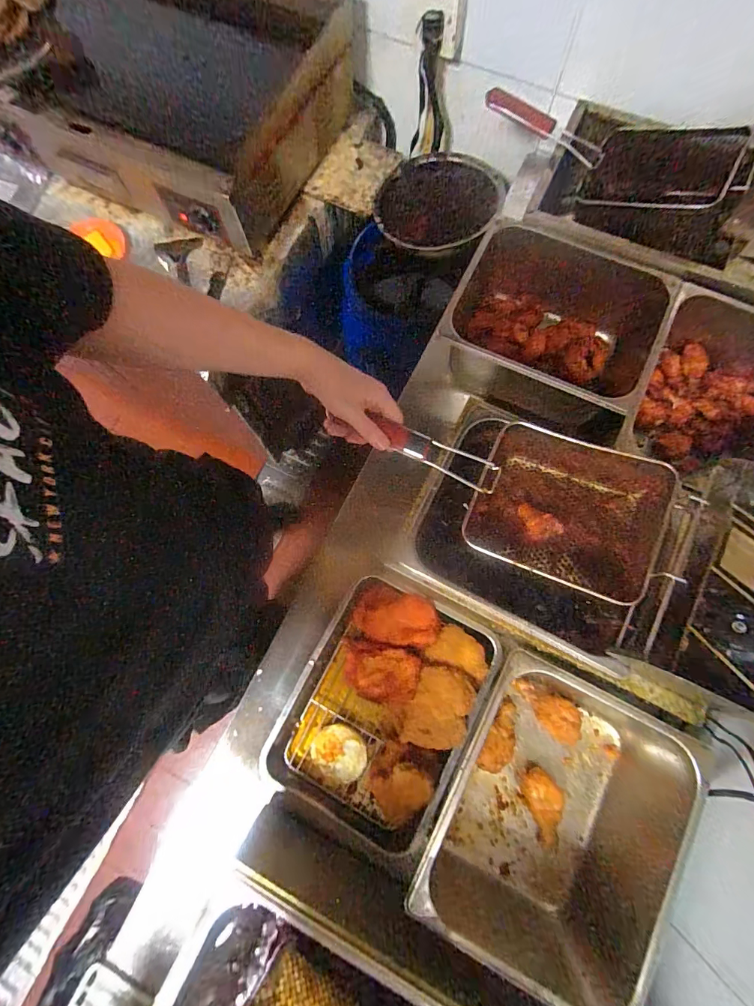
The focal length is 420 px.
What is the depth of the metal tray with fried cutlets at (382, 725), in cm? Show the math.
Opposite edges: (441, 608), (326, 827)
Real size ≈ 36.9 cm
Size in pixels = √((441 - 326)² + (827 - 608)²) = 247 px
Depth = focal length · real size / size in pixels = 420 · 36.9 / 247 = 62.7 cm
